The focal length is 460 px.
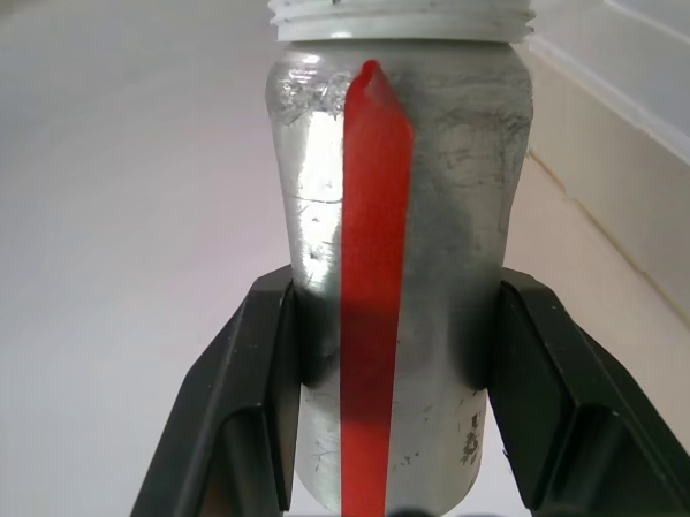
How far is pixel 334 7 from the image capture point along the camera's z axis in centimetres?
6.1

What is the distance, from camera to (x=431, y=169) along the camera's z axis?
6.4 cm

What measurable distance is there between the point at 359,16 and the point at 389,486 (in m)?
0.083

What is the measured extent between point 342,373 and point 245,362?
0.73 inches

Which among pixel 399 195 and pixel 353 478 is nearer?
pixel 399 195

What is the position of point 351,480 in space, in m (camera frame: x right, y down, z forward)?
(0.001, 0.044, 0.090)

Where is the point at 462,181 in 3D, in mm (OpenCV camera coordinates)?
(17, -11, 66)

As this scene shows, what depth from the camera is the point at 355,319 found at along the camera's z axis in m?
0.072

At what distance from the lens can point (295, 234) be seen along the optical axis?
0.077 meters

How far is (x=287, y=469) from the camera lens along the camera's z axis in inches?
2.89

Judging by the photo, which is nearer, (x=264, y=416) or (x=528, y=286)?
(x=264, y=416)

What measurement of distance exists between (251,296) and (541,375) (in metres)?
0.049

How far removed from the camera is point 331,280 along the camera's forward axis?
7.5cm

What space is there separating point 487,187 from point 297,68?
0.109 feet

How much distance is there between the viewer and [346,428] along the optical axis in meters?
0.084

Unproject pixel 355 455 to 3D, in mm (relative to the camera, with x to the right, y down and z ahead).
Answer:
(2, 38, 87)

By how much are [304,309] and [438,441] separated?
0.036m

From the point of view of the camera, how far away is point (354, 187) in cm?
6.4

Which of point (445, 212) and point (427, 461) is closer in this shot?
point (445, 212)

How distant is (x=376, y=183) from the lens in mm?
63
